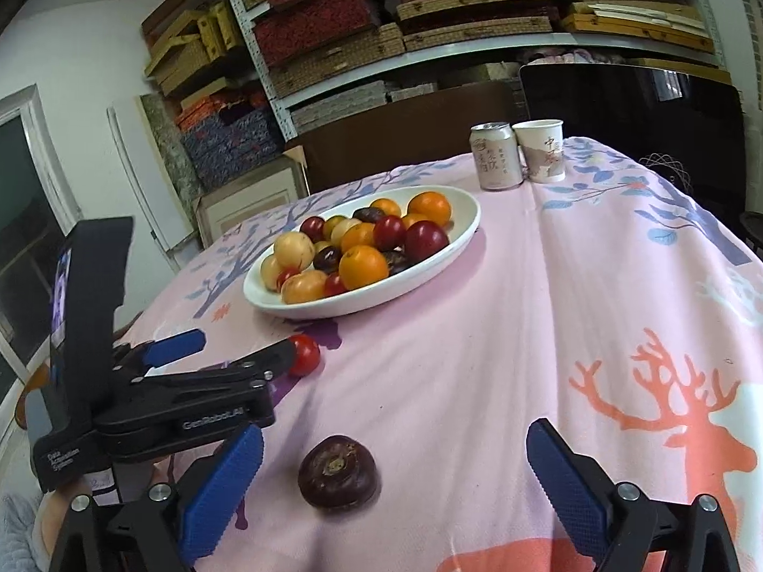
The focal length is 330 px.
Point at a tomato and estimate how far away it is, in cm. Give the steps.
Pixel: (306, 345)
Edge pixels: (304, 376), (305, 334)
Size in pixels = √((305 − 304)² + (376 − 334)²) = 42 px
Physical size ≈ 3.0 cm
Distance = focal length × physical size ÷ size in pixels = 330 × 3.0 ÷ 42 = 23.6 cm
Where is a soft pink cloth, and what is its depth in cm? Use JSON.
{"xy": [601, 306], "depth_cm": 18.8}
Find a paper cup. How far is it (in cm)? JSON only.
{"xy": [541, 137], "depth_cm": 34.5}
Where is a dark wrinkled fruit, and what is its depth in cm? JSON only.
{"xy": [339, 475], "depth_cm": 14.5}
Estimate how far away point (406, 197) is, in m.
0.40
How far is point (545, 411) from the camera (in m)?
0.15
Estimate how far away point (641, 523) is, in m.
0.05
